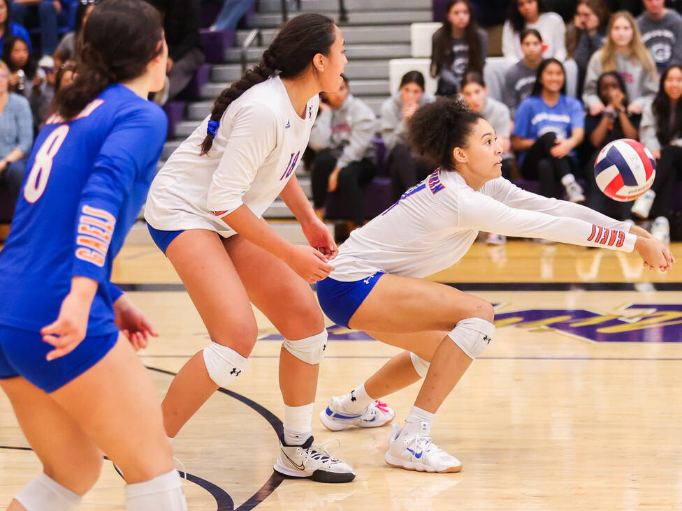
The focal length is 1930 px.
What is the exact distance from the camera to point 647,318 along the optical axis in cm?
1079

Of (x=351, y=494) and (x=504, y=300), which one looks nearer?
(x=351, y=494)

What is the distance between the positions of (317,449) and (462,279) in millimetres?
6771

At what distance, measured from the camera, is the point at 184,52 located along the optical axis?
1996 centimetres

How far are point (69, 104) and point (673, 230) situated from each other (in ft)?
40.9

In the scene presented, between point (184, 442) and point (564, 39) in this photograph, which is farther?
point (564, 39)

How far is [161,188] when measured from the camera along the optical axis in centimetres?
634

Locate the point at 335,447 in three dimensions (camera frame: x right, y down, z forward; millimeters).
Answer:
(-22, 721, 7218)

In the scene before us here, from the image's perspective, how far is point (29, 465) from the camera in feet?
22.7

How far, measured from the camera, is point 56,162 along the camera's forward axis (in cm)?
396

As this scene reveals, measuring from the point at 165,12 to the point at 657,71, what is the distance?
5.28 metres

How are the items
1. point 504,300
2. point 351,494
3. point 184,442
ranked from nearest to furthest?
1. point 351,494
2. point 184,442
3. point 504,300

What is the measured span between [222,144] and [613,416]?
225cm

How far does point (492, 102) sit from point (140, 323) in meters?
12.6

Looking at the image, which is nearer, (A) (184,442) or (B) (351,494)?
(B) (351,494)

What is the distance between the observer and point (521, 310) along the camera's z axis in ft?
37.4

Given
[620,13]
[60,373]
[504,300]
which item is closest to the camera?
[60,373]

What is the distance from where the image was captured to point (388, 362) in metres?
7.38

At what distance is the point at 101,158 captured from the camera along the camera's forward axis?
384cm

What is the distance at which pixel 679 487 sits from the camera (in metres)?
6.14

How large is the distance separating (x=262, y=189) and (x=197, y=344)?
4.16 m

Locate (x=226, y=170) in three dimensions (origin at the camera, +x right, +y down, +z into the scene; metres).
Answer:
(-0.34, -0.26, 5.81)

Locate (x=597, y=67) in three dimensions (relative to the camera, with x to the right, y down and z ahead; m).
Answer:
(2.29, -1.68, 17.22)
